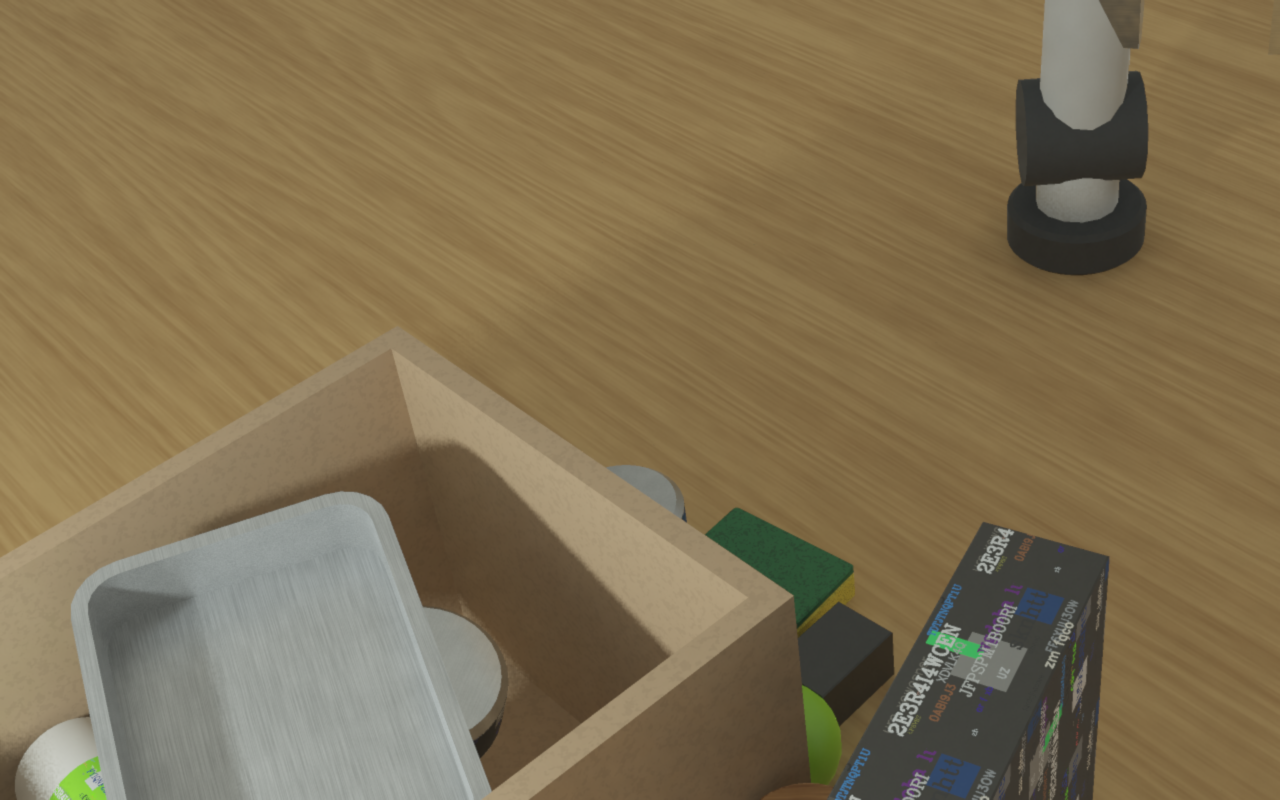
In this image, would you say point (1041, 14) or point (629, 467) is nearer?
point (629, 467)

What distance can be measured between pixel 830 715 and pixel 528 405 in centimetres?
39.1

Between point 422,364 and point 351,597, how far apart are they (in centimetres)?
13.2

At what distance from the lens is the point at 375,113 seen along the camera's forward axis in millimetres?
1573

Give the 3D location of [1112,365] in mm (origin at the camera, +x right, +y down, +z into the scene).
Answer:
(321, -23, 1178)

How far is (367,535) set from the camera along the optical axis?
85.8 centimetres

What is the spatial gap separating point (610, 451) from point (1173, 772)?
1.403 ft

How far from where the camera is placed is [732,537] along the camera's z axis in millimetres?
1057

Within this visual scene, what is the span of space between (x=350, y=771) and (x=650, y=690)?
157 millimetres

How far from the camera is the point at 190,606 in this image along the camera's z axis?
84.9 cm

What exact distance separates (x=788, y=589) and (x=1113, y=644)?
7.38 inches

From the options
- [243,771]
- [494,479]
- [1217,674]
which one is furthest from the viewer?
[1217,674]

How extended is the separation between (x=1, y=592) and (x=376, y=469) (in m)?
0.211

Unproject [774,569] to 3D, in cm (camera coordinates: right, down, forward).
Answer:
(8.0, 10.1, 103.2)

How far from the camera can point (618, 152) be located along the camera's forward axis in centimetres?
147.0

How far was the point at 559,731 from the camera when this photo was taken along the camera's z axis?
986mm

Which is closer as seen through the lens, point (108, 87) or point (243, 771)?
point (243, 771)

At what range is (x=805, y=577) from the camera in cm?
102.4

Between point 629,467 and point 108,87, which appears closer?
point 629,467

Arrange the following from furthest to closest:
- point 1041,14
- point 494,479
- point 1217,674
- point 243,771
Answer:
point 1041,14
point 1217,674
point 494,479
point 243,771

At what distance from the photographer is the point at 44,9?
183.4cm

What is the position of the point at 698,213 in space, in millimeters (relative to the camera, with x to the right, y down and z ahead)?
(47, -149, 1383)

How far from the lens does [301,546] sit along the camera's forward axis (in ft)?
2.809
